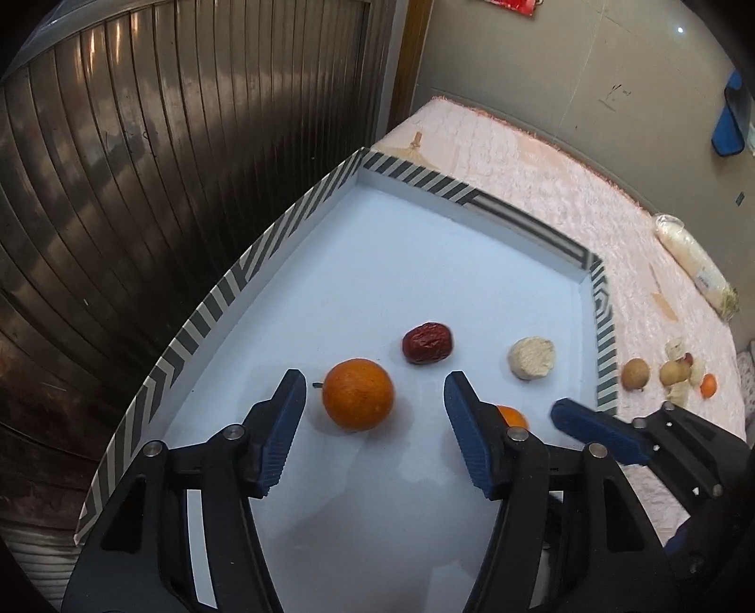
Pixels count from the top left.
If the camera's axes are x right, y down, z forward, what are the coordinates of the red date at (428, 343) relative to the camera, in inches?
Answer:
(1.1, 0.7, 5.7)
